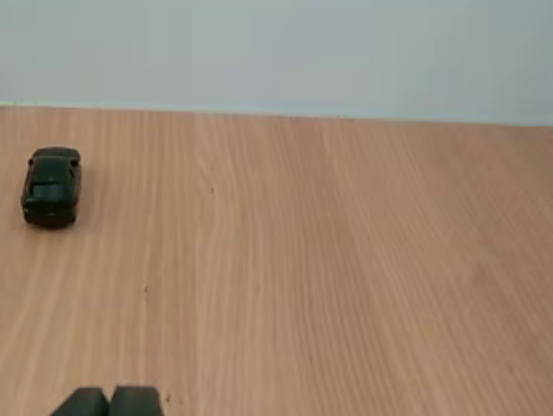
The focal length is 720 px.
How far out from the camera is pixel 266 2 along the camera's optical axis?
45.2cm

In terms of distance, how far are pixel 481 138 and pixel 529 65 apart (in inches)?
2.22

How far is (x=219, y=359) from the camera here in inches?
11.81

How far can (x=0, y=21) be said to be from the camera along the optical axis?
17.26 inches

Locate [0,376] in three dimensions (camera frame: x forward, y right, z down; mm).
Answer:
(276, -110, 67)

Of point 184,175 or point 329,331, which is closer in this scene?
point 329,331

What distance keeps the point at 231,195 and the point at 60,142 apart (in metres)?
0.117

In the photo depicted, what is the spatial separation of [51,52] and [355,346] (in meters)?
0.277

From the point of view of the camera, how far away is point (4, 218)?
0.364 metres

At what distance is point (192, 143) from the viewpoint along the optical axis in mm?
451

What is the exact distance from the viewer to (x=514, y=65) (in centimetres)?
49.5

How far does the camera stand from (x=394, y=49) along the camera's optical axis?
48.0cm

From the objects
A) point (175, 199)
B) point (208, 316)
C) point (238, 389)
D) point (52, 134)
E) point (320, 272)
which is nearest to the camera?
point (238, 389)

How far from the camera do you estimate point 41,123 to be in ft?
1.487

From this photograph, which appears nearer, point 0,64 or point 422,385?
point 422,385

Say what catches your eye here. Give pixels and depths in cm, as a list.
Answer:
- car [49, 184]: 35.8 cm

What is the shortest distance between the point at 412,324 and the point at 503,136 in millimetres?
218

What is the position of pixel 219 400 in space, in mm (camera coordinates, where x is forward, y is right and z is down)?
(282, -23, 76)
